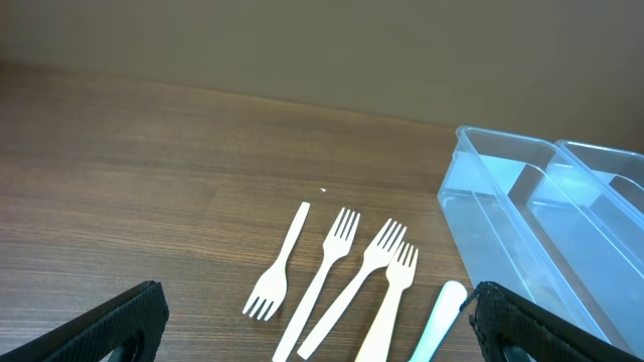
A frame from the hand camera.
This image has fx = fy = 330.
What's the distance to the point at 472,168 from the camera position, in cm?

35.6 cm.

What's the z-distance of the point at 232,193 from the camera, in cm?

37.7 cm.

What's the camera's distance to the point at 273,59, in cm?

56.3 cm.

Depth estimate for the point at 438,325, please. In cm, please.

27.9 cm.

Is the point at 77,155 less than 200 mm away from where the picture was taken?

Nope.

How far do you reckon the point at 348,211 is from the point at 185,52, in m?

0.404 m.

